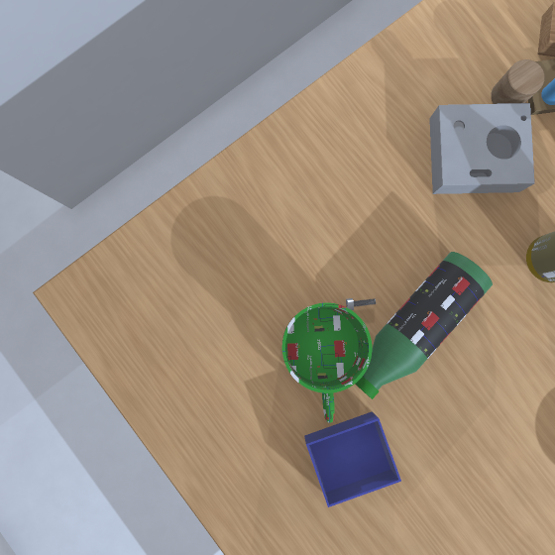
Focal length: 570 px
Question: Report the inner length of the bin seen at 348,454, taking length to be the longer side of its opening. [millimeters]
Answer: about 85 millimetres

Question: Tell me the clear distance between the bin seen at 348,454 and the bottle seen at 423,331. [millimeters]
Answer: about 20 millimetres

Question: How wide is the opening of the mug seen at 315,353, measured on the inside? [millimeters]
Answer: about 92 millimetres

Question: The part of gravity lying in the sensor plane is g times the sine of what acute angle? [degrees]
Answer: about 5°

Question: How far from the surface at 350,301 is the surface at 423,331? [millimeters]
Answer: about 99 millimetres

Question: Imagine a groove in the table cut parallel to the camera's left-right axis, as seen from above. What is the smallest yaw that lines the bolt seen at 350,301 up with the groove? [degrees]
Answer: about 7°

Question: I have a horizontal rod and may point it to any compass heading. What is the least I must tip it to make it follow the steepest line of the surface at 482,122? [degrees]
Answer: about 0°

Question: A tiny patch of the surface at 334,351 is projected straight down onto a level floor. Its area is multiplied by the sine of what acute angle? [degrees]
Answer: about 90°

